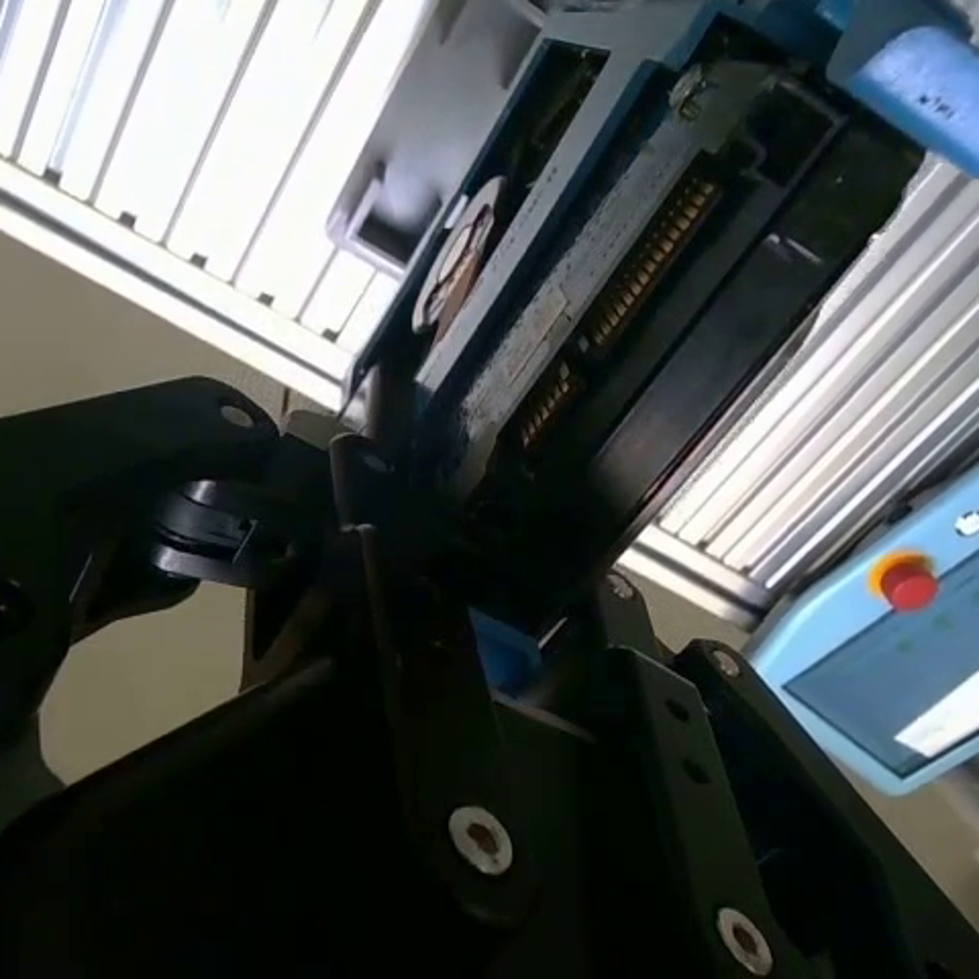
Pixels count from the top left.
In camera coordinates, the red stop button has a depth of 47 cm.
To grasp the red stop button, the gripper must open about 3 cm.
